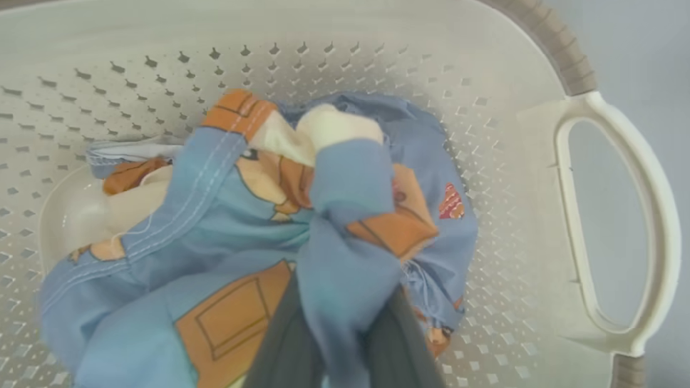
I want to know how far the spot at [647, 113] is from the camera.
The camera is 12.2 inches from the spot at [647, 113].
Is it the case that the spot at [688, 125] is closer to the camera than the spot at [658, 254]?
No
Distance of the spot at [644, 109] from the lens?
I'd estimate 12.1 inches.
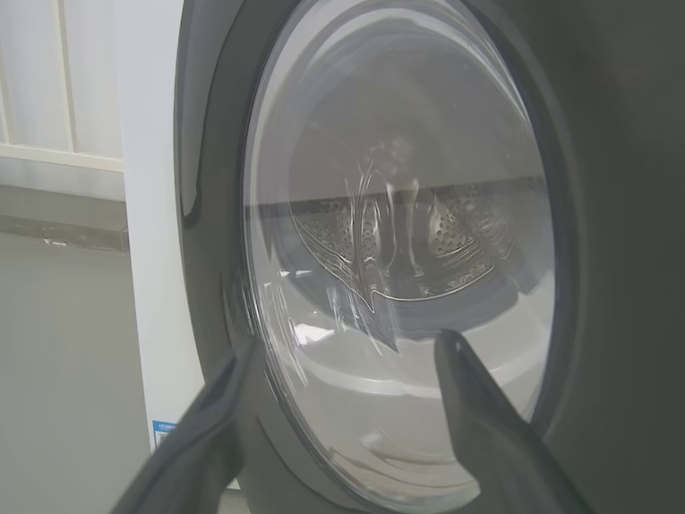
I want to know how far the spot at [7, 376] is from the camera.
The camera is 29.4 inches from the spot at [7, 376].
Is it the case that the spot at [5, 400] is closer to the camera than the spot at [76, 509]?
No
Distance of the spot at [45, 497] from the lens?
I'd estimate 22.0 inches.
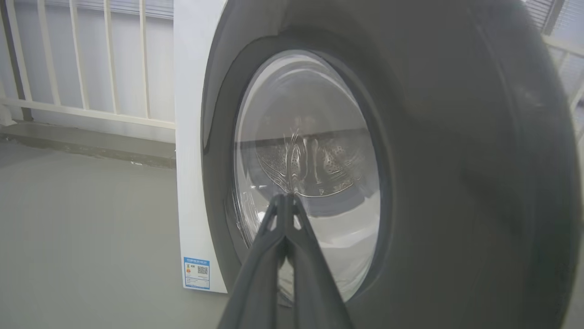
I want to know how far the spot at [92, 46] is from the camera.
The camera is 41.0 inches from the spot at [92, 46].
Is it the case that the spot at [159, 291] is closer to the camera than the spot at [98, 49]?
Yes
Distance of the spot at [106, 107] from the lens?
I'd estimate 45.7 inches.
